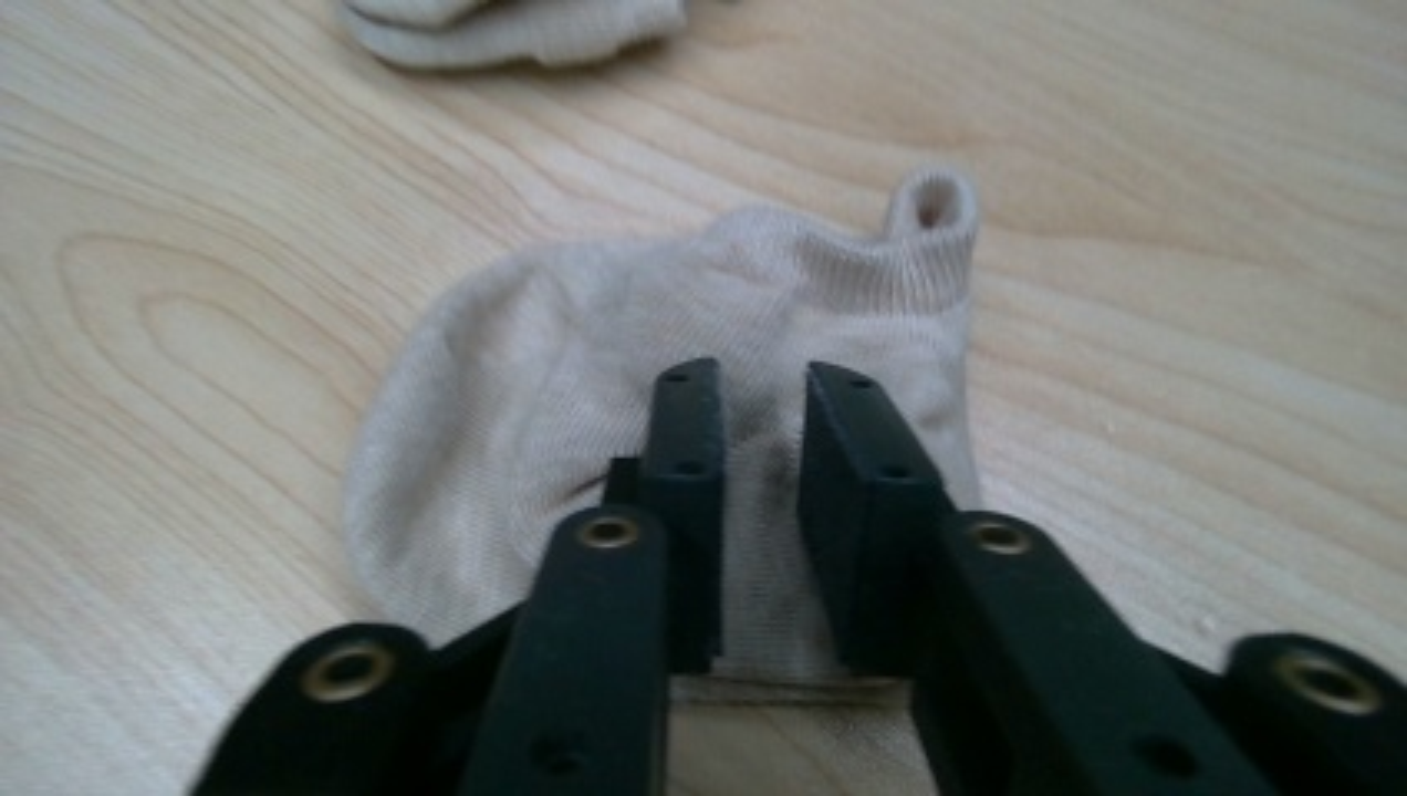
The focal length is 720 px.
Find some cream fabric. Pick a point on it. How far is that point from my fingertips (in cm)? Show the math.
Where the fingertips would meet: pixel (759, 439), depth ≈ 11.2 cm
Cream fabric: pixel (426, 34), depth ≈ 14.2 cm
Forward = object depth − fingertip depth = 14.2 − 11.2 = 3.0 cm
Right of the fingertips ≈ -6.3 cm
Down from the fingertips ≈ -7.8 cm
Distance = √(forward² + right² + down²) = √(3.0² + (-6.3)² + (-7.8)²) = 10.5 cm
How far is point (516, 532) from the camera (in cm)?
9.3
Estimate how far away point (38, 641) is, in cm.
10.0
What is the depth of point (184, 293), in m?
0.127
